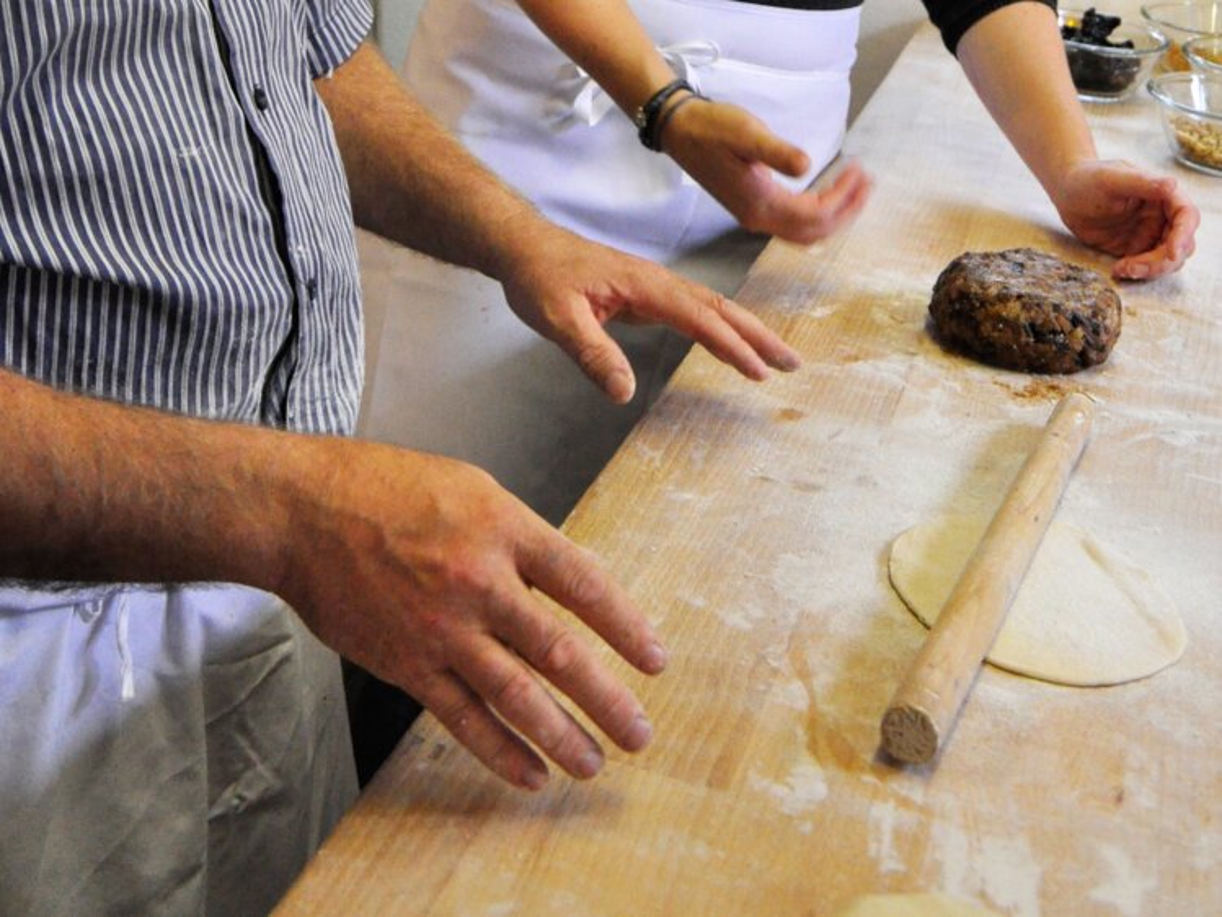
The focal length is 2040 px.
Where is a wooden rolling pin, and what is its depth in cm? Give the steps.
Location: (984, 593)
Edges: (899, 759), (1085, 397)
Span in the image = √((1085 - 899)² + (759 - 397)²) = 407 px
True span ≈ 23.1 cm
Depth = focal length · true span / span in the image = 2040 · 23.1 / 407 = 115.8 cm
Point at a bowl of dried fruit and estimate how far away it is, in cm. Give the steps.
Location: (1108, 54)
Edges: (1061, 31), (1149, 74)
Span in the image = √((1149 - 1061)² + (74 - 31)²) = 98 px
True span ≈ 9.6 cm
Depth = focal length · true span / span in the image = 2040 · 9.6 / 98 = 199.8 cm
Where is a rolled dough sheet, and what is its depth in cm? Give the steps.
Location: (1049, 604)
Edges: (893, 549), (1183, 650)
Span in the image = √((1183 - 893)² + (650 - 549)²) = 307 px
True span ≈ 18.1 cm
Depth = focal length · true span / span in the image = 2040 · 18.1 / 307 = 120.3 cm
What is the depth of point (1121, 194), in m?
1.59
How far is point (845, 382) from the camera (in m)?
1.40
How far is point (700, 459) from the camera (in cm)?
129.7
